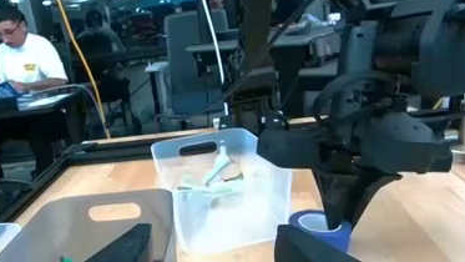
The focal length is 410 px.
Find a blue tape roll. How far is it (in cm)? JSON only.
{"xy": [309, 221], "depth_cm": 43.4}
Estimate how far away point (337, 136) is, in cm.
36.7
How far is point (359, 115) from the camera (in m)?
0.354
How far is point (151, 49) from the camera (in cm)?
345.8
